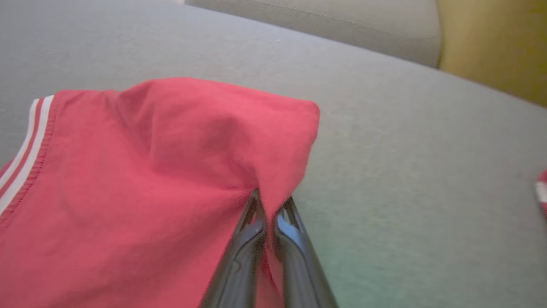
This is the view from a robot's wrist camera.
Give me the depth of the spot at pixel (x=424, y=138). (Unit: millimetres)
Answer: 227 millimetres
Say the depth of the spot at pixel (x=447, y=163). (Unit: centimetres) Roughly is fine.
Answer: 21 centimetres
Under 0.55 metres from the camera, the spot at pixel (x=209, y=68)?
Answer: yes
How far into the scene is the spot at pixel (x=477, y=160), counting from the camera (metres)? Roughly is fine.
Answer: 0.22 metres
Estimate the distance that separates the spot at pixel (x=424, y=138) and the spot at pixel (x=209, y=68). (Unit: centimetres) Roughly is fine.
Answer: 23 centimetres
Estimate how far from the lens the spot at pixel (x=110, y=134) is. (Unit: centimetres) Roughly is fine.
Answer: 17 centimetres
